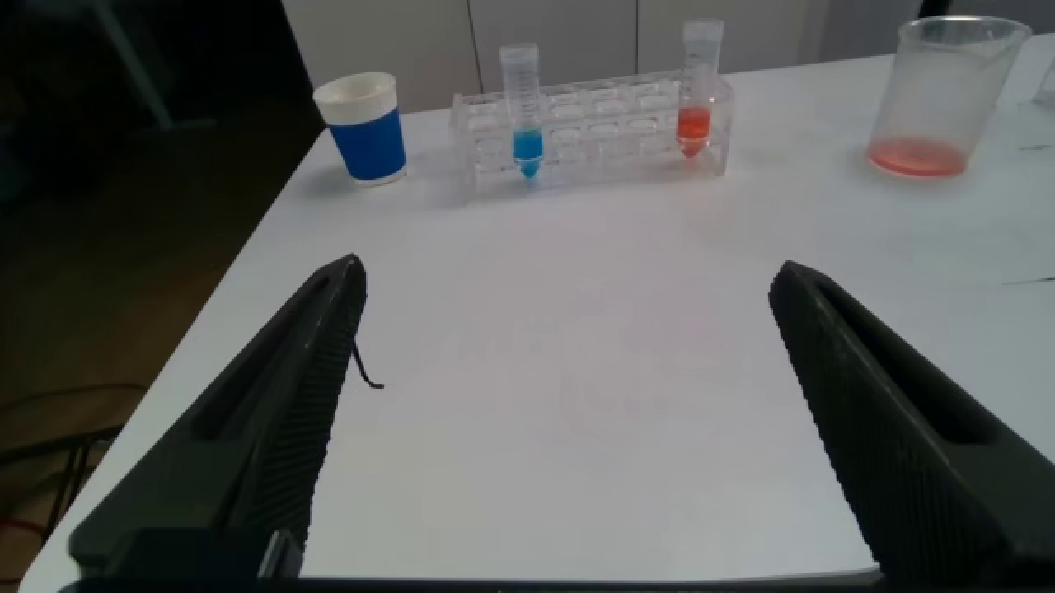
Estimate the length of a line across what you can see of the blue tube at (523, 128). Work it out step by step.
Actual span: about 11.0 cm
Edges: (518, 45), (526, 178)
Span in the image = sqrt((526 - 518)^2 + (178 - 45)^2) = 133 px
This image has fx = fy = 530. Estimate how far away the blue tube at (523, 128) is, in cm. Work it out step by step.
Distance from the camera = focal length * actual span / span in the image = 530 * 11.0 / 133 = 43.8 cm
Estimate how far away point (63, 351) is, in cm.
166.0
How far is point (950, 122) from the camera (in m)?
0.400
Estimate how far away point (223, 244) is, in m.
2.033
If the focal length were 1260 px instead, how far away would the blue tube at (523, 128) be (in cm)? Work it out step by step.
Distance from the camera = focal length * actual span / span in the image = 1260 * 11.0 / 133 = 104.2 cm
